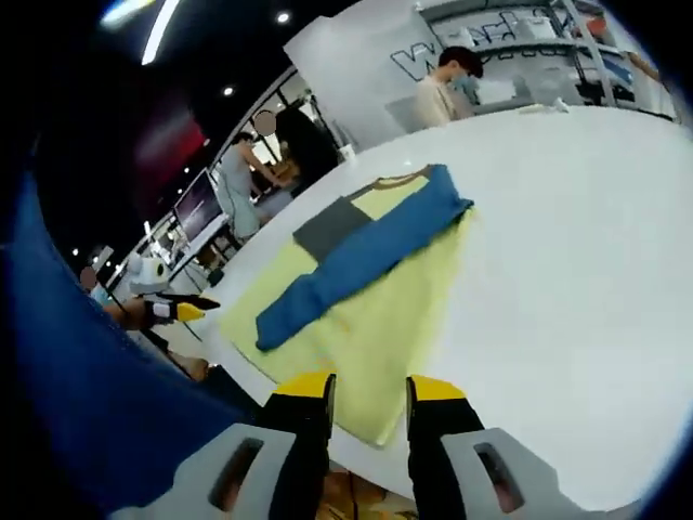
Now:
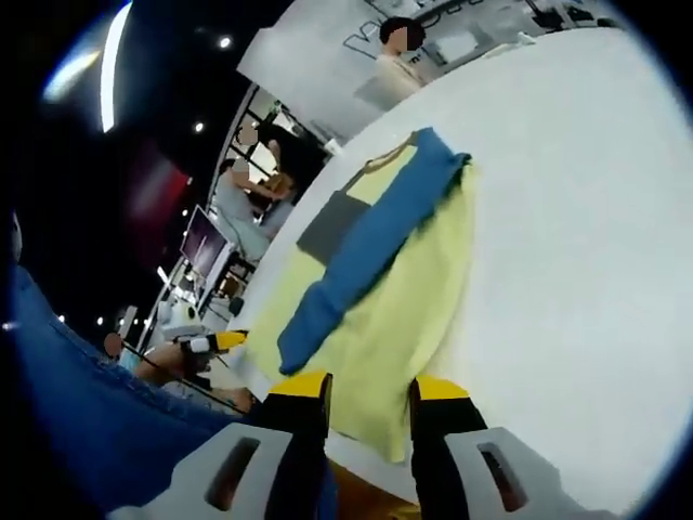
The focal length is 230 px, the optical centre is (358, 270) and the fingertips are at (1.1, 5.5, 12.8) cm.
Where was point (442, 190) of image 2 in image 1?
[441, 226]
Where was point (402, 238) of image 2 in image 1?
[396, 259]
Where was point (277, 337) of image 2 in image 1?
[257, 315]
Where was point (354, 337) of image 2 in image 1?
[336, 331]
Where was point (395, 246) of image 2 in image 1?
[388, 263]
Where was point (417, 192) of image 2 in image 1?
[418, 221]
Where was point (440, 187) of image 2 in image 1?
[440, 223]
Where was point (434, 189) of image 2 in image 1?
[435, 223]
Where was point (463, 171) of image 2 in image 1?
[464, 215]
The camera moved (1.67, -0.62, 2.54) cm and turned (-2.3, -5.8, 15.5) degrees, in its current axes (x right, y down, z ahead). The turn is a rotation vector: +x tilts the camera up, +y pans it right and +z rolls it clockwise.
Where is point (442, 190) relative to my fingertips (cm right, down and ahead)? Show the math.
Same point in image 1: (441, 226)
Lens distortion: too large to triangulate
Depth ≈ 19.1 cm
Right of the camera ≈ 7.6 cm
Down from the camera ≈ -7.3 cm
Offset = (right, down, depth) - fingertips = (7.6, -7.3, 19.1) - (1.1, 5.5, 12.8) = (6.5, -12.8, 6.3) cm
Would closing now pinch that exact spot? no
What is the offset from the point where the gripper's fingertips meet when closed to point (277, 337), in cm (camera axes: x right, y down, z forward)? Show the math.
Same point in image 1: (257, 315)
Lens distortion: too large to triangulate
Depth ≈ 29.9 cm
Right of the camera ≈ -11.4 cm
Down from the camera ≈ 9.4 cm
Offset = (right, down, depth) - fingertips = (-11.4, 9.4, 29.9) - (1.1, 5.5, 12.8) = (-12.5, 3.9, 17.1) cm
Would closing now pinch that exact spot? no
